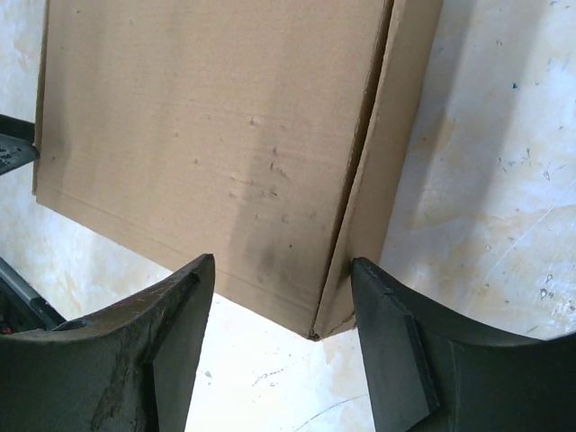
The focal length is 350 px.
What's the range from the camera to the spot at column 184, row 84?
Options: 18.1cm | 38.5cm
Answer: 18.1cm
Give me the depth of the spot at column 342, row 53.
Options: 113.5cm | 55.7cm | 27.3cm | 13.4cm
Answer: 13.4cm
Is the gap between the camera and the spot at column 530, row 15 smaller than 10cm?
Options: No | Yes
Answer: No
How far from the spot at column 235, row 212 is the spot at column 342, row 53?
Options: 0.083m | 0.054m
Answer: 0.083m
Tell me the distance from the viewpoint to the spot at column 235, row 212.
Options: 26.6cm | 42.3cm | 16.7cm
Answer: 16.7cm
